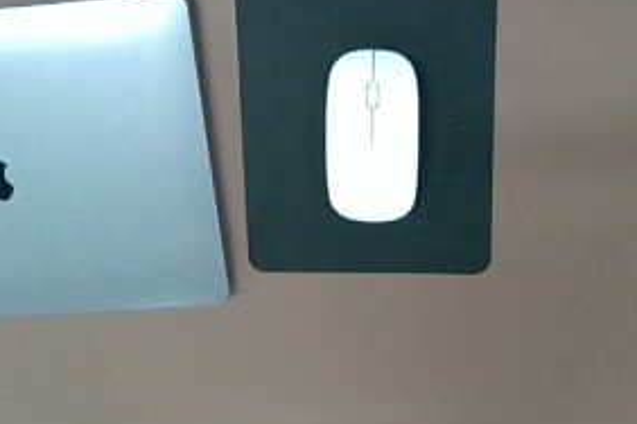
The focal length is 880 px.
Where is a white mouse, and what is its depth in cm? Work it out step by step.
Location: (373, 104)
Endpoints: (372, 50), (372, 222)
Span in pixels = 222 − 50 = 172 px
True span ≈ 11.0 cm
Distance = focal length × true span ÷ span in pixels = 880 × 11.0 ÷ 172 = 56.3 cm
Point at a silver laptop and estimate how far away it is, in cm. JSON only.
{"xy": [3, 161], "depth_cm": 57.8}
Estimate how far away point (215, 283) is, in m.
0.597
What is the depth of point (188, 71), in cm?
55.4
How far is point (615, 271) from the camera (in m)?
0.588
